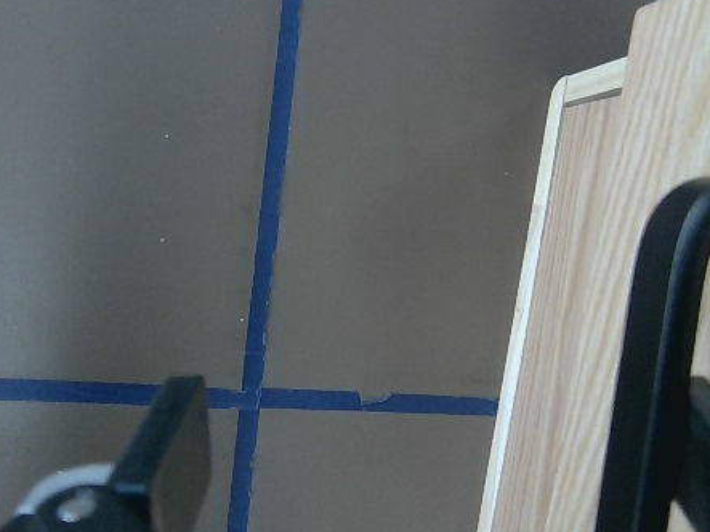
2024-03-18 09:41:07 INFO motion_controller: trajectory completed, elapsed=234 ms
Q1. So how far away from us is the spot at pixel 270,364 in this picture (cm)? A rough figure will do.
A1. 37 cm

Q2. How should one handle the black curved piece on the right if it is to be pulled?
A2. Grip it firmly around its middle and pull slowly and steadily.

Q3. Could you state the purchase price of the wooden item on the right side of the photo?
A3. The photo cannot show its price.

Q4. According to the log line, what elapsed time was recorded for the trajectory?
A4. 234 ms

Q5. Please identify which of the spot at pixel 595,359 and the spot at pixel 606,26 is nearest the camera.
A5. the spot at pixel 595,359

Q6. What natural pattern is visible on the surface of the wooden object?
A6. A streaked wood grain.

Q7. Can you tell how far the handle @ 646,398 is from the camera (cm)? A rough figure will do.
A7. 13 cm

